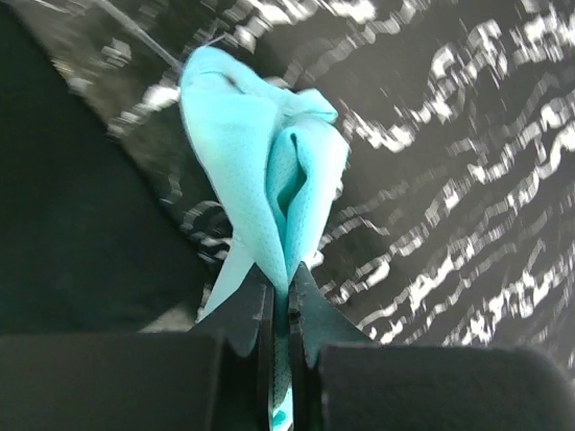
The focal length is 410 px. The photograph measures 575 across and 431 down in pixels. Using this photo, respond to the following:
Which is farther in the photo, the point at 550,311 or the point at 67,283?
the point at 550,311

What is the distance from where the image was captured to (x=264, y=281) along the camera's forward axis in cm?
12.0

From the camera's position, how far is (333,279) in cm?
36.6

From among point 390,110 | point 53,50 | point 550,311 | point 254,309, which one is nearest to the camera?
point 254,309

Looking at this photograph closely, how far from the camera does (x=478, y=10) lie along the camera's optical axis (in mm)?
351

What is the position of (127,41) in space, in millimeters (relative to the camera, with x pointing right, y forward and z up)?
(-103, 262, 112)

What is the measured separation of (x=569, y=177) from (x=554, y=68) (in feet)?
0.409

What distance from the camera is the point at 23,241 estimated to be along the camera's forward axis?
250mm

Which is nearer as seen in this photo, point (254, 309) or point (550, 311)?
point (254, 309)

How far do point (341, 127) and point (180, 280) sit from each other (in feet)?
0.573

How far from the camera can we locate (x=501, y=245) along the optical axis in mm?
435

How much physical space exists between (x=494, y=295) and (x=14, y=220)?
457 millimetres

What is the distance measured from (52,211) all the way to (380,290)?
0.927 feet

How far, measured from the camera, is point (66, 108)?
0.795 feet

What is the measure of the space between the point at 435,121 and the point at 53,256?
12.63 inches

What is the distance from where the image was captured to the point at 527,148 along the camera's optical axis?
41.3 cm

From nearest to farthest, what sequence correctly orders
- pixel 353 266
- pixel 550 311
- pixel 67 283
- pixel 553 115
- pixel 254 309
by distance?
pixel 254 309 < pixel 67 283 < pixel 353 266 < pixel 553 115 < pixel 550 311

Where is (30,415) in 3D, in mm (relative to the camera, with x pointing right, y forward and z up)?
(-19, 30, -15)

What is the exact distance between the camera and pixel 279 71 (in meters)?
0.302

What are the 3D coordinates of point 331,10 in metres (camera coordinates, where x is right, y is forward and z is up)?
(0.033, 0.304, 0.153)

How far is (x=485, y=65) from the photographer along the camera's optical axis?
36.8 cm

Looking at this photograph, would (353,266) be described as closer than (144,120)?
No

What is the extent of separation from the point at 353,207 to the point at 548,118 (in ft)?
0.779
